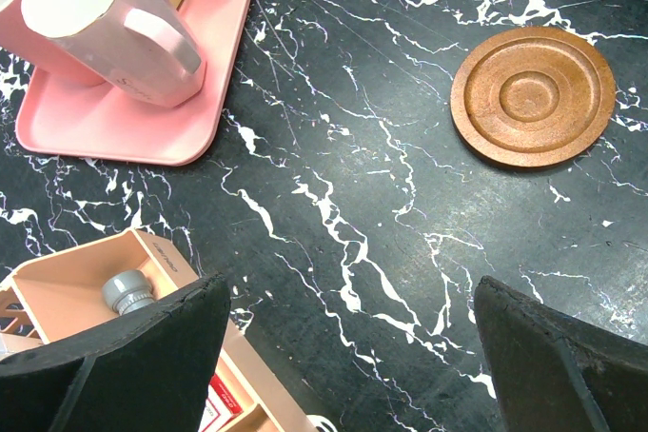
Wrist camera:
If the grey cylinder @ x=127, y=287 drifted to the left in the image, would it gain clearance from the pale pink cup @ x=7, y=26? No
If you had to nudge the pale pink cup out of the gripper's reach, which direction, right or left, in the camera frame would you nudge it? Left
